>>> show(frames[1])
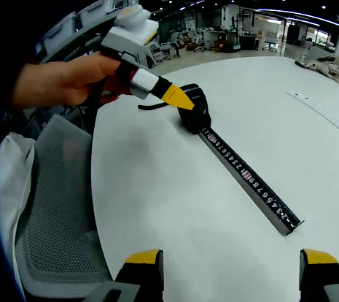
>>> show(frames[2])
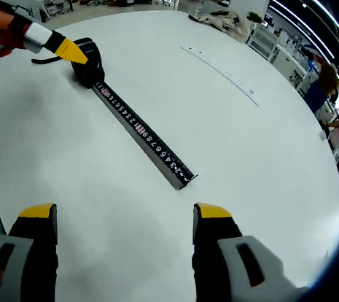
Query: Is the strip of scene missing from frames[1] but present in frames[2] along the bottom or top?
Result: Bottom
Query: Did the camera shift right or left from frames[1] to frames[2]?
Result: Right
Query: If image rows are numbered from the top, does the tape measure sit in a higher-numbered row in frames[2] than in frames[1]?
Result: No
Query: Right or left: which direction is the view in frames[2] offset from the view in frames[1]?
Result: Right
